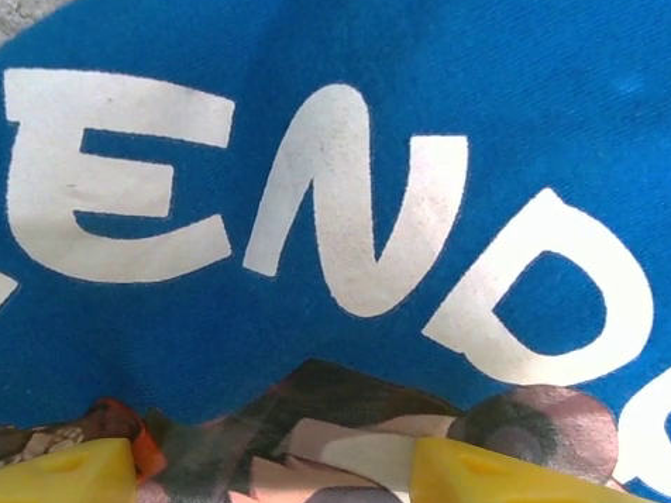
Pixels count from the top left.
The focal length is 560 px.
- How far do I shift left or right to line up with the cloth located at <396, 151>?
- Right by 1.8 centimetres
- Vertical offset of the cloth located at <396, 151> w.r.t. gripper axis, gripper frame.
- Up by 5.1 centimetres
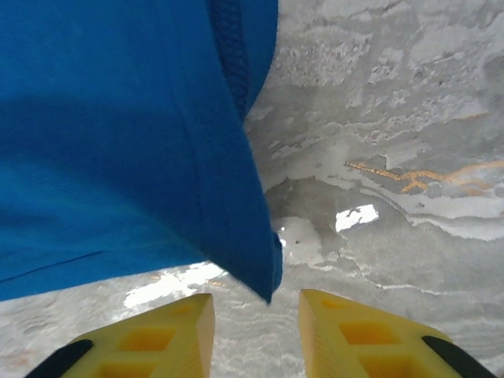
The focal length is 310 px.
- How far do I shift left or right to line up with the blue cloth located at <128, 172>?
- Left by 3.9 centimetres
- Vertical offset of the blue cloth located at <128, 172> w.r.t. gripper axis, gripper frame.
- Up by 3.6 centimetres
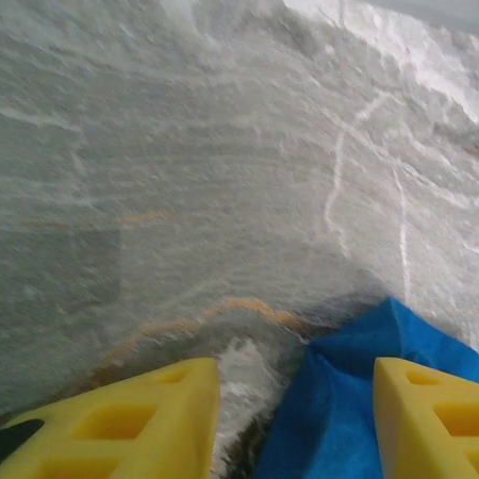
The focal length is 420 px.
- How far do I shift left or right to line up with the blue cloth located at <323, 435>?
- Right by 0.7 centimetres
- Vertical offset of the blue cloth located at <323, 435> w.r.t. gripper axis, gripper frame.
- Down by 1.8 centimetres
